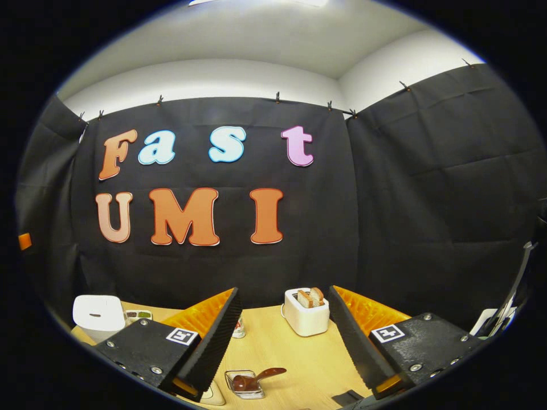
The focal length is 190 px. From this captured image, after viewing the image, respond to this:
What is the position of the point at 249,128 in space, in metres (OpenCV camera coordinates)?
(-0.143, -0.496, 0.968)

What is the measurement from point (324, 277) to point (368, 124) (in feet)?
3.682

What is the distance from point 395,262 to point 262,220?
28.80 inches

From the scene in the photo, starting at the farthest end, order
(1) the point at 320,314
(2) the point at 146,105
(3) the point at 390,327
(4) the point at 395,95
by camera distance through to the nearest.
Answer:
(2) the point at 146,105
(4) the point at 395,95
(1) the point at 320,314
(3) the point at 390,327

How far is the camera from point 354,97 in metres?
1.524

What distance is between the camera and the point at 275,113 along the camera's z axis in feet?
3.354

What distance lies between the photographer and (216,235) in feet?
2.845

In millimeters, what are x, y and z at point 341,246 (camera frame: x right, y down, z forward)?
(405, 283, 1015)

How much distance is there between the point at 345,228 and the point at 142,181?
119.5 centimetres

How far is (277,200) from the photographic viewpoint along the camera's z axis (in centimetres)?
96.1

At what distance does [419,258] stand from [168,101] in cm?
173.9

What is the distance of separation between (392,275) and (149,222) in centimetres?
128.1

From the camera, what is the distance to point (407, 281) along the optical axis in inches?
24.62

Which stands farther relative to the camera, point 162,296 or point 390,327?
point 162,296

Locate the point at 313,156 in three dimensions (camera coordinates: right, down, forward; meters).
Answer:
(0.233, -0.330, 1.040)

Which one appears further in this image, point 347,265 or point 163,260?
point 347,265

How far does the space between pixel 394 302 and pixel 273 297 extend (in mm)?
664

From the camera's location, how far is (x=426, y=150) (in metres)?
0.596

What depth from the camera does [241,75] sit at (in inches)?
50.14

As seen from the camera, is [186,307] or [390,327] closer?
[390,327]

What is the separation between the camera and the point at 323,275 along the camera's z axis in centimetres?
97.8

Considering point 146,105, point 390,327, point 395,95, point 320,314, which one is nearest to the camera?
point 390,327

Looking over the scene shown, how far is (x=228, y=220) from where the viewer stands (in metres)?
0.891
